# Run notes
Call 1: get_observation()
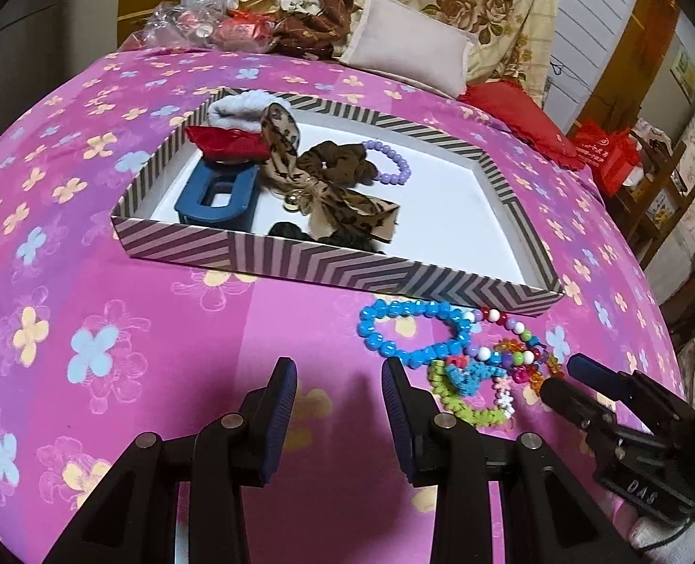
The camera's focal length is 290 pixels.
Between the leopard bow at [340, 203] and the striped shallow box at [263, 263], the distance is 7.0 cm.
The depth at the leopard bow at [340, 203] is 19.7 cm.
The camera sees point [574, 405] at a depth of 11.8 cm.
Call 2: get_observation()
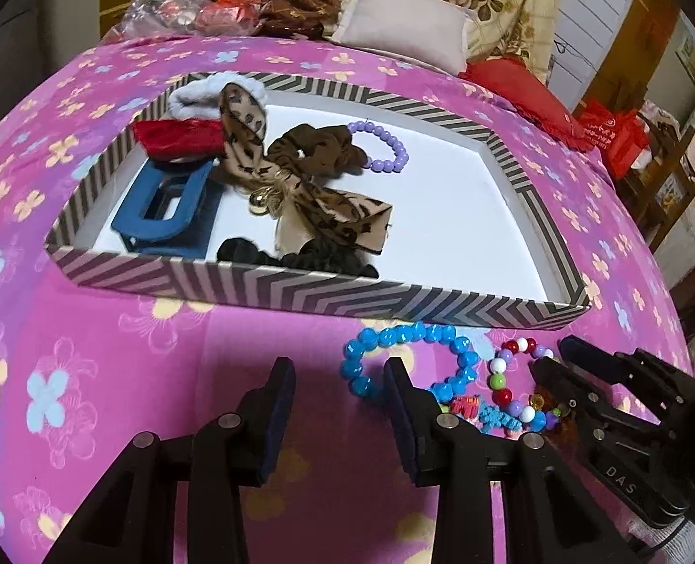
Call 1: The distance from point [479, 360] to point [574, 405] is 7.4 cm.
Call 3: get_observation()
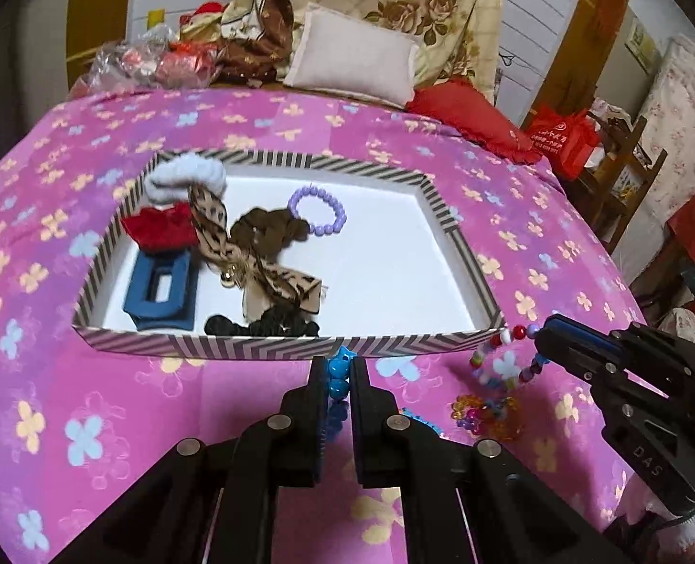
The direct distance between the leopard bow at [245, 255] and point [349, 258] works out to 9.8 cm.
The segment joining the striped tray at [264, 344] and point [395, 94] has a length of 88.5 cm.
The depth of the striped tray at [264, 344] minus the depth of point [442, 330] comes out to -8.1 cm.
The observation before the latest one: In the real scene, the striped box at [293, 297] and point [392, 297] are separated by 4.3 cm, point to point.
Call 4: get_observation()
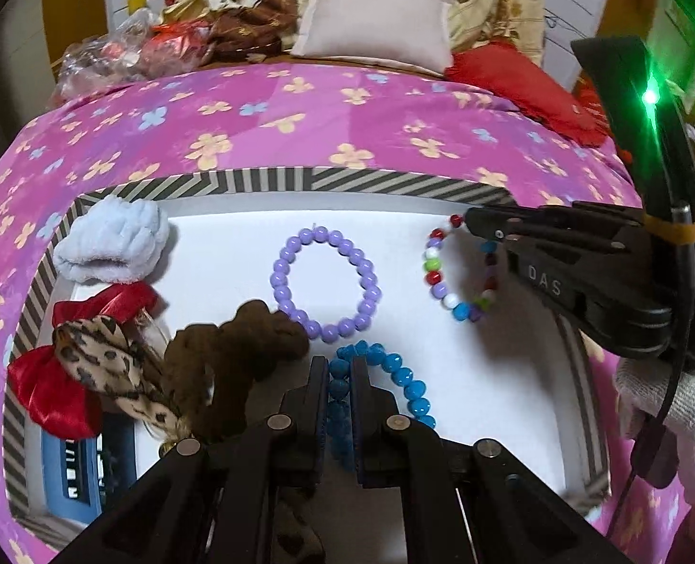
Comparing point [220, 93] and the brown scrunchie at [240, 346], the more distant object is point [220, 93].
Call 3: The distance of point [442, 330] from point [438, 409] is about 7.3 cm.
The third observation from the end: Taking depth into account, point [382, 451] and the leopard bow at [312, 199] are 12.7 cm apart.
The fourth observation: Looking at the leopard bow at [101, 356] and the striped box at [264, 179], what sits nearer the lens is the leopard bow.
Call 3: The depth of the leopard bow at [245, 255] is 22.0 cm.
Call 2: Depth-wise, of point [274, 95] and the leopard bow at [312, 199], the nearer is the leopard bow at [312, 199].
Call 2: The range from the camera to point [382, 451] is 11.7 cm.
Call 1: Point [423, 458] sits 6.7 cm from the camera.
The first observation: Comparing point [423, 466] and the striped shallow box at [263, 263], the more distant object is the striped shallow box at [263, 263].
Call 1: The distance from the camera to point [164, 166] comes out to 18.2 cm.
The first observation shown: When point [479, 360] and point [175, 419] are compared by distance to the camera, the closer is point [175, 419].
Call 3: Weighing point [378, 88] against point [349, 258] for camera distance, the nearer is point [349, 258].
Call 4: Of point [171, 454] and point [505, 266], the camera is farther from point [505, 266].
